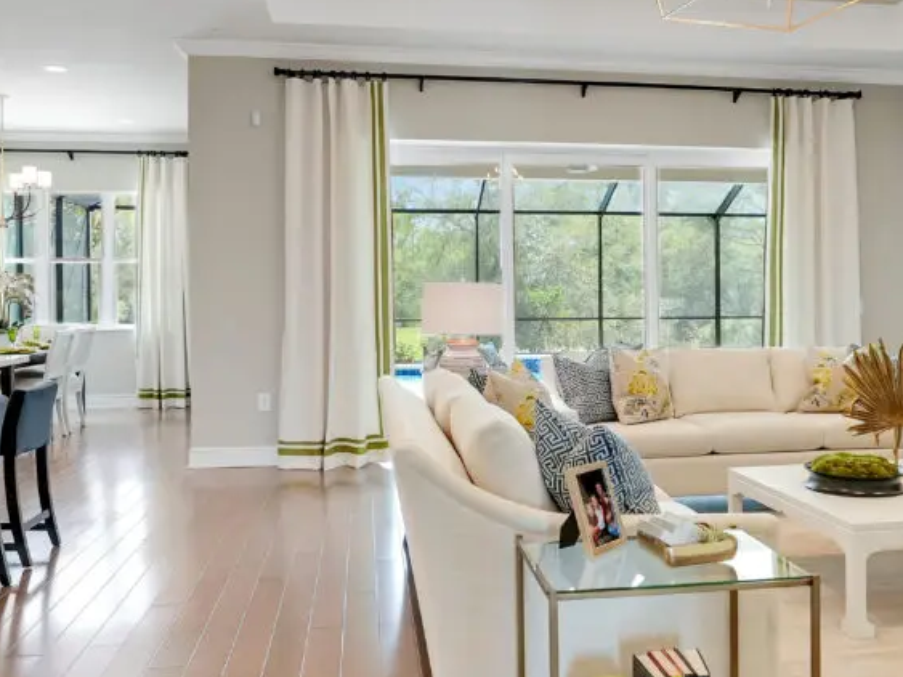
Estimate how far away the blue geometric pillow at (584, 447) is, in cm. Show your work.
Edge pixels: (534, 402), (659, 509)
True size ≈ 41.4 cm
Size in pixels = √((659 − 534)² + (509 − 402)²) = 165 px
Focal length ≈ 1020 px
Distance = focal length × true size / size in pixels = 1020 × 41.4 / 165 = 255.9 cm
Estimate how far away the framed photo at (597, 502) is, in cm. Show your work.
Edge pixels: (585, 463), (604, 551)
True size ≈ 20.1 cm
Size in pixels = √((604 − 585)² + (551 − 463)²) = 90 px
Distance = focal length × true size / size in pixels = 1020 × 20.1 / 90 = 227.8 cm
